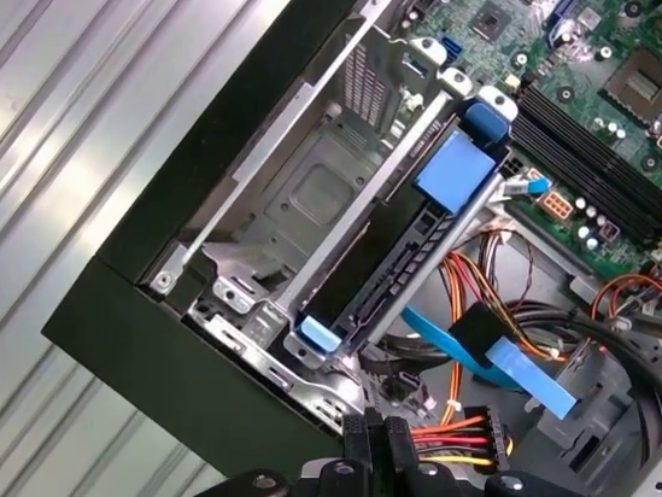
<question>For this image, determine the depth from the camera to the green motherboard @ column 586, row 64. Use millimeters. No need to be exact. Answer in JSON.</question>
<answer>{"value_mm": 321}</answer>
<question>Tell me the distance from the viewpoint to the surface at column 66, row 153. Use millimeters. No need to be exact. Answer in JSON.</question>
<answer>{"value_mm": 351}</answer>
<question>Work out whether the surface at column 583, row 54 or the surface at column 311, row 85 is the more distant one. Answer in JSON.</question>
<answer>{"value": "surface at column 583, row 54"}</answer>
